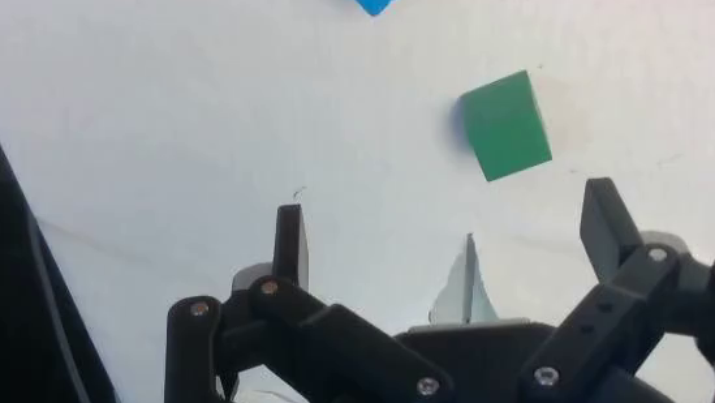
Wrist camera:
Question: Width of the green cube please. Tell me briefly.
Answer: To fit around the green cube, the fingers should spread 5.1 centimetres.

